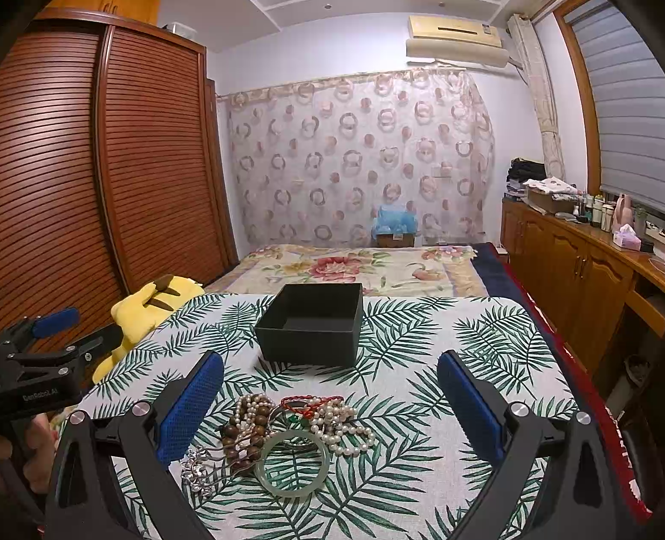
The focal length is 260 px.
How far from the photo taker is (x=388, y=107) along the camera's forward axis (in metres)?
1.829

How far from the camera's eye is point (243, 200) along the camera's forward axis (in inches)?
91.95

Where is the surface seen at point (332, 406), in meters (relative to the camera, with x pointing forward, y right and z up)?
(0.236, 0.001, -0.135)

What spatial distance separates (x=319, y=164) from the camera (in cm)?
211.0

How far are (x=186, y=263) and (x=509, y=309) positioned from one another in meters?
1.285

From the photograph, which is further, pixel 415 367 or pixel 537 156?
pixel 537 156

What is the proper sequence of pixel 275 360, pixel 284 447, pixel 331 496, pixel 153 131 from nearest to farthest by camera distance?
1. pixel 331 496
2. pixel 284 447
3. pixel 275 360
4. pixel 153 131

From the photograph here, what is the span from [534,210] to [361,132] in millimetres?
1467

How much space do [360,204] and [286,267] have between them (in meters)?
1.069

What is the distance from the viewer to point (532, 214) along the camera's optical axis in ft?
4.692

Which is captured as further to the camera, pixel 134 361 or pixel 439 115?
pixel 439 115

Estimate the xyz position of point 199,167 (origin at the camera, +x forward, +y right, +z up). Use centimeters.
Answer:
(122.2, -71.7, 56.3)

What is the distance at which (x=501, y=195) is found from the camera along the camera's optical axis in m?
1.890

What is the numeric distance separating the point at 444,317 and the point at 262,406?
11.76 inches

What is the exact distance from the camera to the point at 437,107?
1.734m

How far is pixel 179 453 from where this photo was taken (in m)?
0.061

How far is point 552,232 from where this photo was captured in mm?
1188

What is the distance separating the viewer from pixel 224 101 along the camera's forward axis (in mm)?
1984

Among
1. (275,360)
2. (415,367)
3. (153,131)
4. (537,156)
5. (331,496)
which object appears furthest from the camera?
(537,156)

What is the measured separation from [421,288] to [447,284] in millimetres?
129

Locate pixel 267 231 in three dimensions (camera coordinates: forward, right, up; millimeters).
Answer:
(2419, -607, 365)

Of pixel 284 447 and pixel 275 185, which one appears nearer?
pixel 284 447

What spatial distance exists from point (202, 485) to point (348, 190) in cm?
219.4
